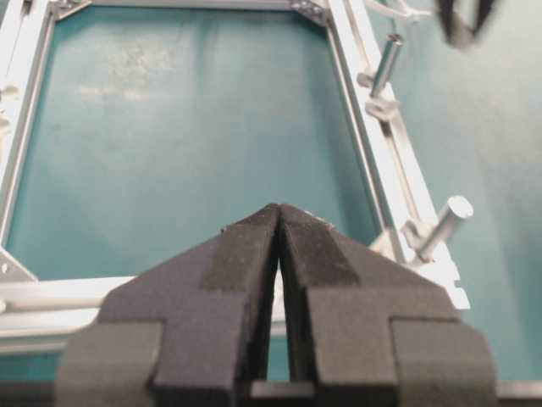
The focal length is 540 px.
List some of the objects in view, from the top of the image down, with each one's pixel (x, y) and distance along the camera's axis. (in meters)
- silver metal rod: [394, 43]; 0.376 m
- silver metal rod: [457, 209]; 0.286 m
- silver aluminum frame: [35, 315]; 0.284 m

